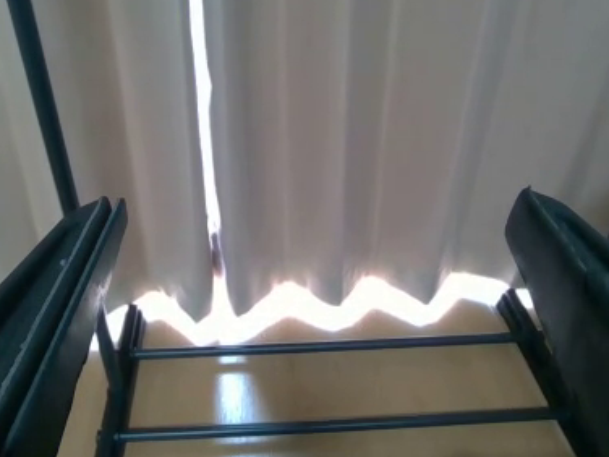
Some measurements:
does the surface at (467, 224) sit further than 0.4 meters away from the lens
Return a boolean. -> true
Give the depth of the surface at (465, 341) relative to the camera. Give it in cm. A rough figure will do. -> 102 centimeters
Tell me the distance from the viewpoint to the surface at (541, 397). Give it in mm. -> 931 millimeters
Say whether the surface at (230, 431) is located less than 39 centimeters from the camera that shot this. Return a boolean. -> false
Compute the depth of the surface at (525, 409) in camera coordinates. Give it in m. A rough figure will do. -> 0.90 meters
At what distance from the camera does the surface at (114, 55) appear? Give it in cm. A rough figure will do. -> 77 centimeters
